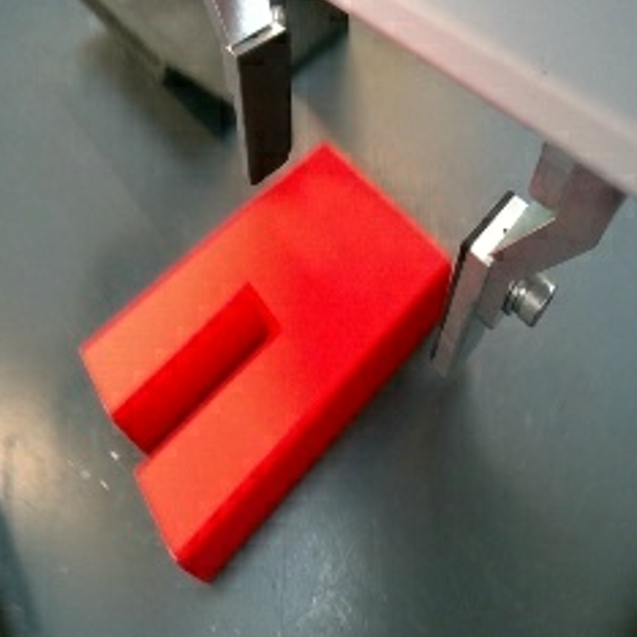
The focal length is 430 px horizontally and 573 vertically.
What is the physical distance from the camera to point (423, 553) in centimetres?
12.0

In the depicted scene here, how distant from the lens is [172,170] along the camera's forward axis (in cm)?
20.0

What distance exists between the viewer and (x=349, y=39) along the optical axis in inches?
9.07

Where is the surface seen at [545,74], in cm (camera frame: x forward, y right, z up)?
(6.1, 3.3, 2.6)

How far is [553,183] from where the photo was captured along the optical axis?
0.097m

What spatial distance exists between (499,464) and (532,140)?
0.114m

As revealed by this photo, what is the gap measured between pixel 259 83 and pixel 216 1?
0.023m

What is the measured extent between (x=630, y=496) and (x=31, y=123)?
11.45 inches

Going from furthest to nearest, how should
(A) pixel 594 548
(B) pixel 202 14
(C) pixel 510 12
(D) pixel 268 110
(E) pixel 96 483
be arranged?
(B) pixel 202 14, (D) pixel 268 110, (E) pixel 96 483, (A) pixel 594 548, (C) pixel 510 12

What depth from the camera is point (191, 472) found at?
0.112 m

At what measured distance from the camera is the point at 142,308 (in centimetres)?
13.7

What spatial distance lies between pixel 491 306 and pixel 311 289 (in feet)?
0.172

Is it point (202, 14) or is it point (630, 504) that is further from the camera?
point (202, 14)

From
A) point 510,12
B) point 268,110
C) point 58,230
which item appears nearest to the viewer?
point 510,12

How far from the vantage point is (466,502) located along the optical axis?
124mm

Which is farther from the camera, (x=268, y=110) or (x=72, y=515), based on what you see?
(x=268, y=110)

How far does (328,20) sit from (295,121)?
0.180ft

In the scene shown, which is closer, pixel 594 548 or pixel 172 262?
pixel 594 548

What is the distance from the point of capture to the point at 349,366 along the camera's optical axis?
12.1 centimetres

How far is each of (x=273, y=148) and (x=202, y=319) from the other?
62 millimetres

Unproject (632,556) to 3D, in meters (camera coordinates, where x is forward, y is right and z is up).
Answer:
(0.114, 0.086, -0.049)

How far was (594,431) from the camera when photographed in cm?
12.9

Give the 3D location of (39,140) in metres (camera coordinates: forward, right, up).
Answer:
(0.222, -0.145, 0.070)
